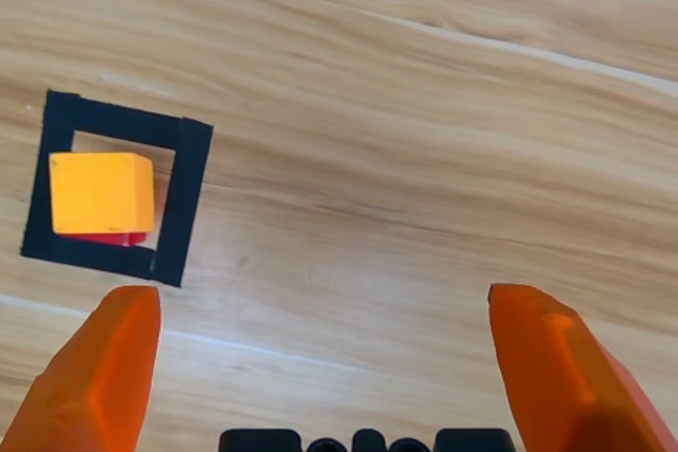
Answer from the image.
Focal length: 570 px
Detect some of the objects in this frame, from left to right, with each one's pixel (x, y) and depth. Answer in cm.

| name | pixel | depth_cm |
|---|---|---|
| black tape square | [64, 114] | 34.6 |
| orange cube | [91, 193] | 27.4 |
| red block | [121, 239] | 33.8 |

